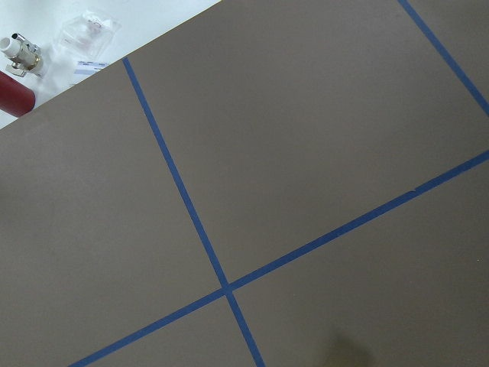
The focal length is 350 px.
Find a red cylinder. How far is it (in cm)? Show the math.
Location: (17, 99)
Endpoints: (4, 110), (20, 84)
Size in the image = √((20 - 4)² + (110 - 84)²) = 31 px
Physical size ≈ 5.8 cm
Distance = focal length · physical size / size in the image = 350 · 5.8 / 31 = 65.5 cm
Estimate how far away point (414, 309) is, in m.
0.42
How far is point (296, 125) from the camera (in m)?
0.49
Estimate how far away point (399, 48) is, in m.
0.49
